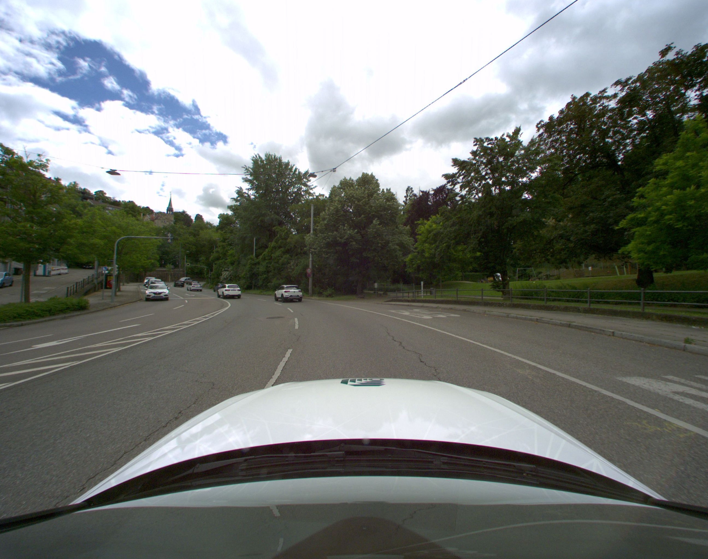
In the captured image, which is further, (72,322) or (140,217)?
(140,217)

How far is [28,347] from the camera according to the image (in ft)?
25.0

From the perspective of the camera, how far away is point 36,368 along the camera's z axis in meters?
5.42

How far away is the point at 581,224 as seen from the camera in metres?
17.5

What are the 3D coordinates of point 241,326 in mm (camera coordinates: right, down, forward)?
(-4518, 1827, 10200)

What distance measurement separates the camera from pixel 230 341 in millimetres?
7431

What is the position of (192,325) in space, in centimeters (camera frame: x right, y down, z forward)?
(-688, 193, 1093)

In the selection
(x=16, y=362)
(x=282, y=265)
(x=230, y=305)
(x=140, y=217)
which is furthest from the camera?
(x=282, y=265)

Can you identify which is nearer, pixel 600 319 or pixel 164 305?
pixel 600 319

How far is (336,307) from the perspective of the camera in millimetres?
17283

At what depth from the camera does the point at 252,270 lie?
141 ft

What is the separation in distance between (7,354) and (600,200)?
2903 centimetres

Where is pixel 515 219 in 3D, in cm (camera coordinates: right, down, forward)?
(832, -308, 1411)

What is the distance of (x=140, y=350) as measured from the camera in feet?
21.5

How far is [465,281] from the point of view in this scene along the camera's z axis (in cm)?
4864

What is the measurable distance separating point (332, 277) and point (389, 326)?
85.2 feet

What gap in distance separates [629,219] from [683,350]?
8.16 m

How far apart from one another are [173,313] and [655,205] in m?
23.6

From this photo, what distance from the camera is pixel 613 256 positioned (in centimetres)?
2189

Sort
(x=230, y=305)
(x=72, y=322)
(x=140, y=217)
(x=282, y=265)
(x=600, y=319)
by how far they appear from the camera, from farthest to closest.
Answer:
(x=282, y=265) → (x=140, y=217) → (x=230, y=305) → (x=72, y=322) → (x=600, y=319)

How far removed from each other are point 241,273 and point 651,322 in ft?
162

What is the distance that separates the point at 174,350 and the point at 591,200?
25.5 metres

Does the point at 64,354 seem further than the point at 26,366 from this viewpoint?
Yes
